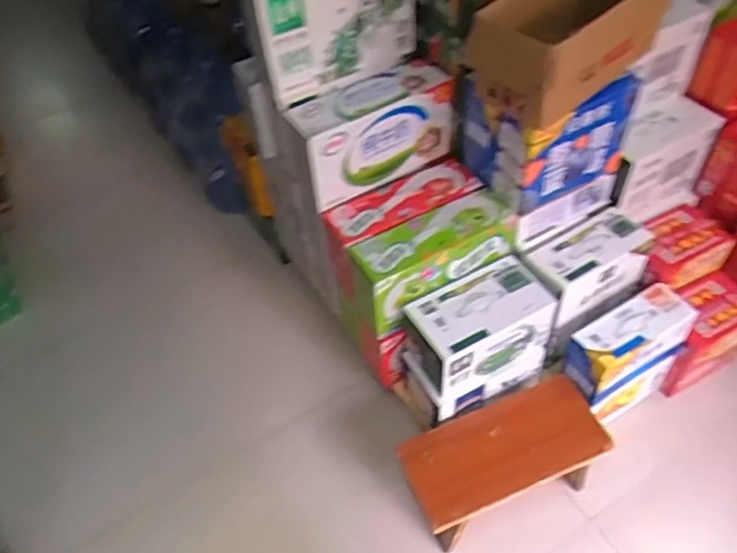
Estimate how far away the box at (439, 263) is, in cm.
136.0
